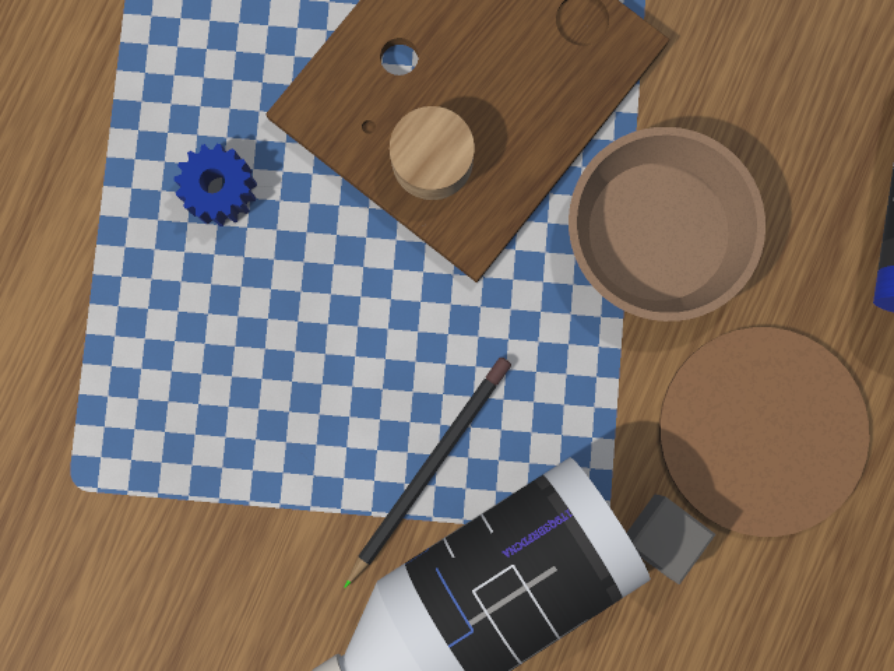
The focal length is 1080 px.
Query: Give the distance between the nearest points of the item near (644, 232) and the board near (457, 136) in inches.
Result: 0.5
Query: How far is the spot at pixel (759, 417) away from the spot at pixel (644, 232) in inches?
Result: 4.2
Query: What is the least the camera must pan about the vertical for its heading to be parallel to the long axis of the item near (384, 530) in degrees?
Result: 36
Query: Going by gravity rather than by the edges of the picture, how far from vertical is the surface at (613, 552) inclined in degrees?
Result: 74
